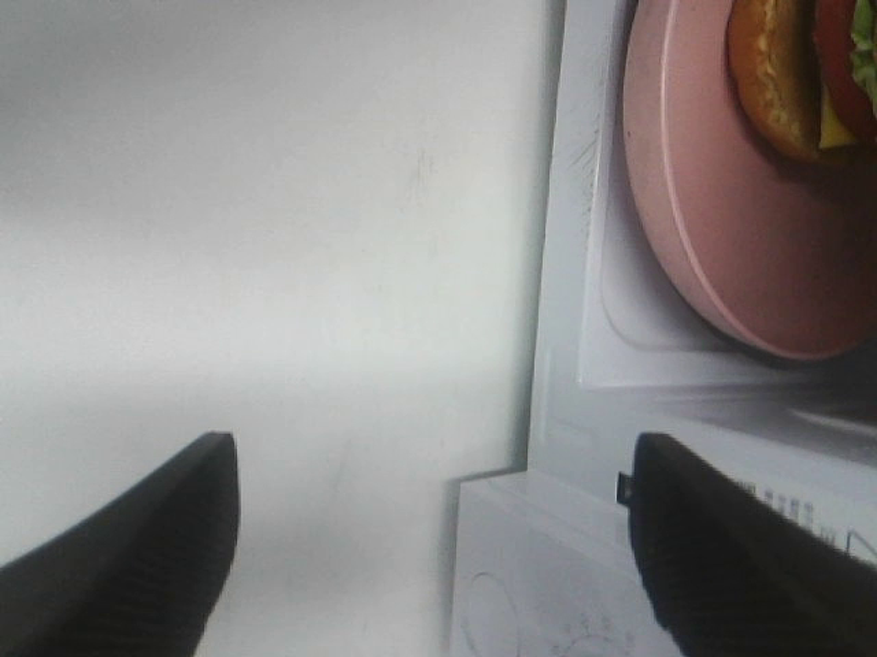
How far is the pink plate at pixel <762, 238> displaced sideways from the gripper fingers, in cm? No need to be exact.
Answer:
The left/right displacement of the pink plate at pixel <762, 238> relative to the tool tip is 14 cm to the right.
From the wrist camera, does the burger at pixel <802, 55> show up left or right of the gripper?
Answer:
The side of the gripper that the burger at pixel <802, 55> is on is the right.
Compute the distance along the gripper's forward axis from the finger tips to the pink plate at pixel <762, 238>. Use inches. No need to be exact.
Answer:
The forward offset of the pink plate at pixel <762, 238> from the gripper's fingertips along the gripper's pointing direction is 7 in.
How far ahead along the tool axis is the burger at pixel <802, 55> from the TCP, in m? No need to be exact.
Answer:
The along-axis distance from the fingertips to the burger at pixel <802, 55> works out to 0.18 m.
